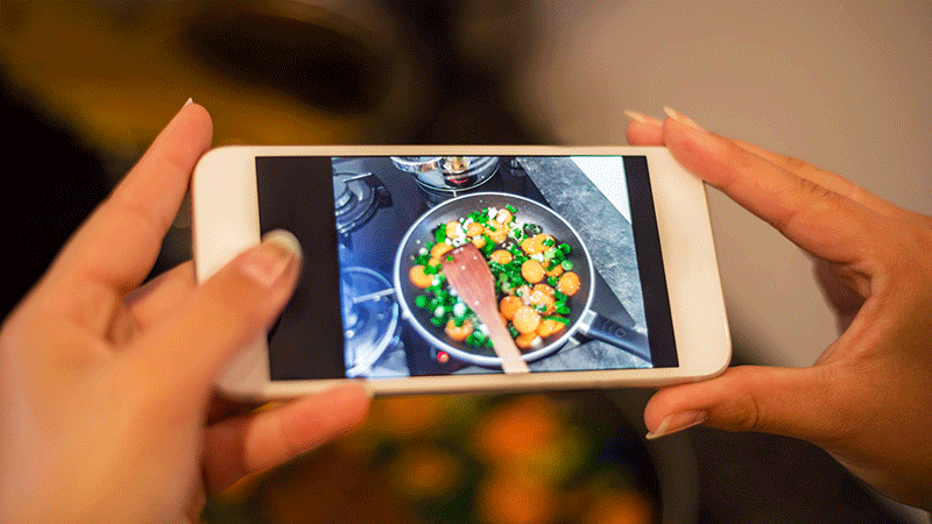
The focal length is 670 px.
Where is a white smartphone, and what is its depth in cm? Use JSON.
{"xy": [537, 248], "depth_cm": 18.1}
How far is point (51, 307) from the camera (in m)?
0.15
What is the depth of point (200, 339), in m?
0.13
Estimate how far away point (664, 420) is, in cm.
16.9
